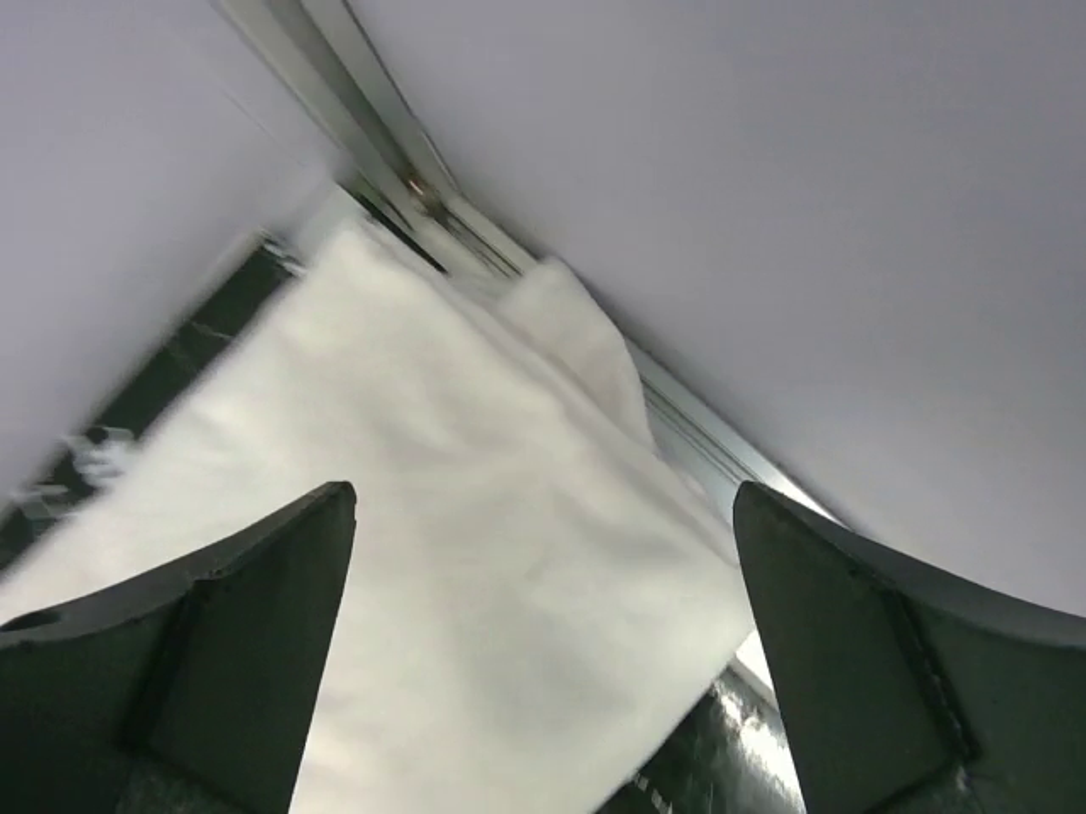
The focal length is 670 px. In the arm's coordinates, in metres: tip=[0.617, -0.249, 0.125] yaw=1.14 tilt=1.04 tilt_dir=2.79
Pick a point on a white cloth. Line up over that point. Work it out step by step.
White cloth: pixel (545, 601)
Spot straight below the gripper: (577, 510)
Offset right in the picture ≈ -0.010 m
Offset up in the picture ≈ -0.030 m
Picture right, in the arm's axes = (cos(yaw), sin(yaw)) = (cos(1.14), sin(1.14)) = (0.418, 0.909)
Picture up, in the arm's axes = (-sin(yaw), cos(yaw)) = (-0.909, 0.418)
Move = offset right × picture right + offset up × picture up = -0.010 × (0.418, 0.909) + (-0.030) × (-0.909, 0.418) = (0.023, -0.022) m
Goal = tip + move = (0.617, -0.249) + (0.023, -0.022) = (0.640, -0.271) m
Distance to move = √(0.023² + (-0.022)²) = 0.032 m
Lined up before the move (within 0.02 m)? 0.032 ≥ 0.02, so no
